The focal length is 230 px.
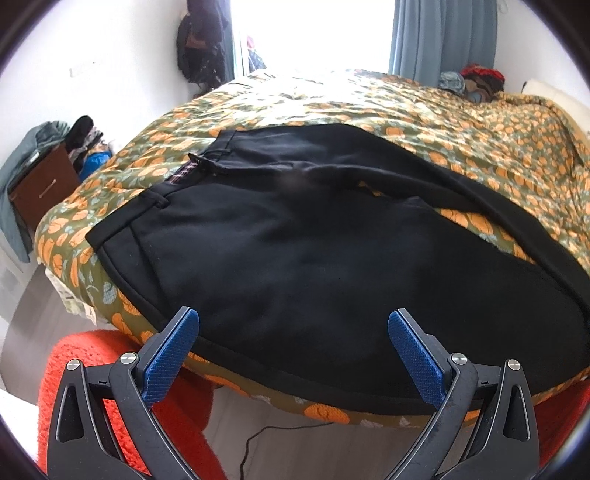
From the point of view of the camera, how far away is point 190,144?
0.406 meters

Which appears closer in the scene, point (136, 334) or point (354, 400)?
point (354, 400)

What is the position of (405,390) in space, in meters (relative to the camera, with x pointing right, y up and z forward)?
(0.079, -0.103, 0.121)

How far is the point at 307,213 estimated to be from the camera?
0.221 m

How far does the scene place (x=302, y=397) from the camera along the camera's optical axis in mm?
129

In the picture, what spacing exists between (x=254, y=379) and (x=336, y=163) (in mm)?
297

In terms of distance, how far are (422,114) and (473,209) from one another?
58.1 centimetres

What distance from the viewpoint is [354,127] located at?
0.364 meters

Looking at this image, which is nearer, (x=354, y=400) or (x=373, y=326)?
(x=354, y=400)

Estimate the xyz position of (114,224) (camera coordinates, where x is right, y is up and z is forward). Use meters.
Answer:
(-0.209, 0.023, 0.207)

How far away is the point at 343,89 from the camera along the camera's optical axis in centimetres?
76.1

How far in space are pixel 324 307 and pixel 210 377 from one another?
4.18 inches

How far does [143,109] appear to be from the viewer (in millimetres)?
1413

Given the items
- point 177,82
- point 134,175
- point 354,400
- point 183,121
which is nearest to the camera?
point 354,400

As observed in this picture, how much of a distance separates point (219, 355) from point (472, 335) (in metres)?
0.204

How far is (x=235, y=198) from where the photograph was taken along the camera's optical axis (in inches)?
9.65

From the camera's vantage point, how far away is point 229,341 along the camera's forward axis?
0.461ft
